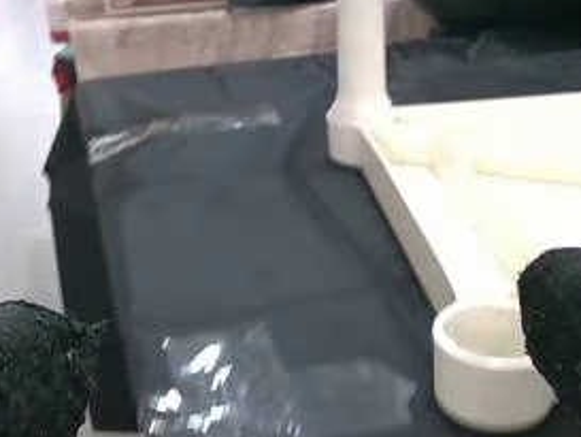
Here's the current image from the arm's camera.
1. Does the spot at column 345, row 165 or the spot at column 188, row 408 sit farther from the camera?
The spot at column 345, row 165 is the farther one.
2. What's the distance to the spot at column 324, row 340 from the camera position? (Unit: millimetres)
Roughly 458 mm.
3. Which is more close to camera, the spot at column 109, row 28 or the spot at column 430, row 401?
The spot at column 430, row 401 is nearer the lens.
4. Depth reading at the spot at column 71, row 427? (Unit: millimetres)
About 99 mm.
